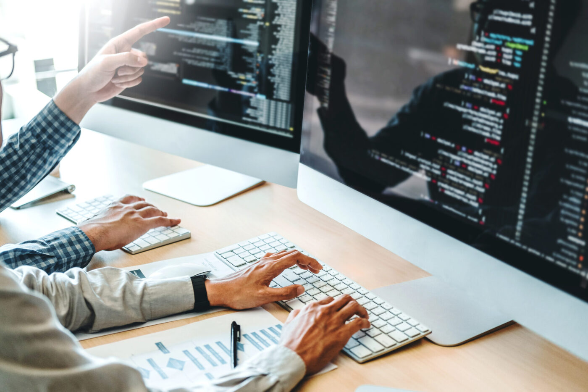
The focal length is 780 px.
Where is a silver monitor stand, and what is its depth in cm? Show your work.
Location: (203, 185)
Endpoints: (144, 187), (264, 181)
Size in the image = √((264 − 144)² + (187 − 181)²) = 120 px
Physical size ≈ 19.1 cm
Depth = focal length × physical size ÷ size in the image = 780 × 19.1 ÷ 120 = 124.2 cm
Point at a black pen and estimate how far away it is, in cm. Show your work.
Location: (234, 342)
Endpoints: (233, 368), (235, 322)
Size in the image = √((235 − 233)² + (368 − 322)²) = 46 px
Physical size ≈ 4.8 cm
Depth = focal length × physical size ÷ size in the image = 780 × 4.8 ÷ 46 = 81.4 cm
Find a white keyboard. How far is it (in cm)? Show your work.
Location: (333, 285)
Endpoints: (232, 245), (410, 342)
Size in the image = √((410 − 232)² + (342 − 245)²) = 203 px
Physical size ≈ 23.0 cm
Depth = focal length × physical size ÷ size in the image = 780 × 23.0 ÷ 203 = 88.4 cm
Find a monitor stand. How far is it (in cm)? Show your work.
Location: (444, 310)
Endpoints: (371, 290), (509, 324)
Size in the image = √((509 − 371)² + (324 − 290)²) = 142 px
Physical size ≈ 16.1 cm
Depth = focal length × physical size ÷ size in the image = 780 × 16.1 ÷ 142 = 88.4 cm
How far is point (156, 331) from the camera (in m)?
0.85
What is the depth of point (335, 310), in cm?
83.9
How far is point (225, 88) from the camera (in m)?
1.11
